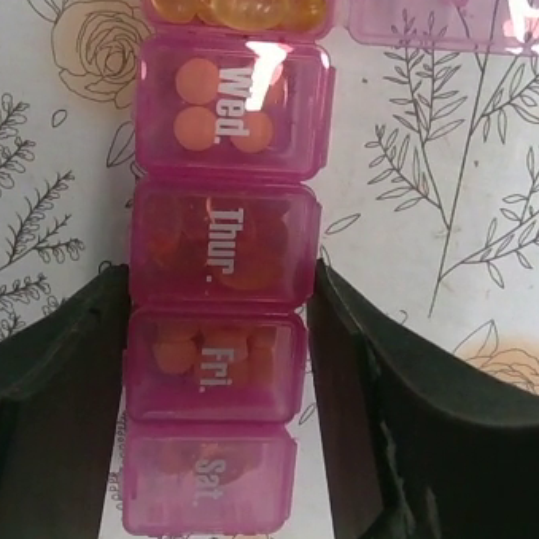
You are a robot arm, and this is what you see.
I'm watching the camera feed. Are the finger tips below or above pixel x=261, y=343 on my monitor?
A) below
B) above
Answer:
B
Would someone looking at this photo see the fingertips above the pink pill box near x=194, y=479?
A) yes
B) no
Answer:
A
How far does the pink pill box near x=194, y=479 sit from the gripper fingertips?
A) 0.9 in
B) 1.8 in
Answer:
B
